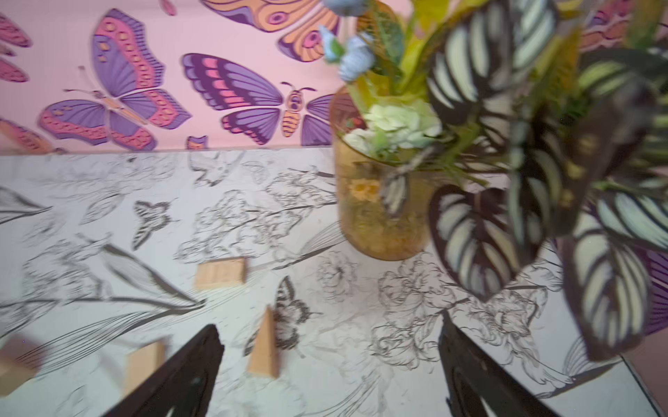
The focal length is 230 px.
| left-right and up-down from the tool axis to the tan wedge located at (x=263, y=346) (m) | left 0.068, down 0.137 |
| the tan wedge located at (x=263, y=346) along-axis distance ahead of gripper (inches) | 3.5 |
